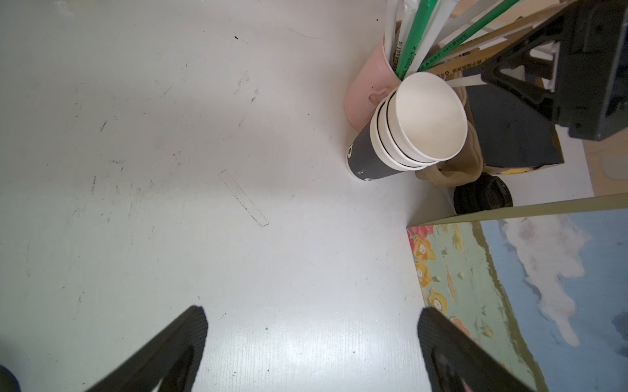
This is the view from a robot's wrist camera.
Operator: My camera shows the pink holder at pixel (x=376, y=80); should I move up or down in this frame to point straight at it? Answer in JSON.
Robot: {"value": "up"}
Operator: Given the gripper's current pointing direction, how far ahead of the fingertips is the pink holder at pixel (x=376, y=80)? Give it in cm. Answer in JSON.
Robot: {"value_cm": 24.5}
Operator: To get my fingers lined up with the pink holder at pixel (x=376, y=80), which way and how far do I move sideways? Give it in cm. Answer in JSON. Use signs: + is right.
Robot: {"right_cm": 8.0}
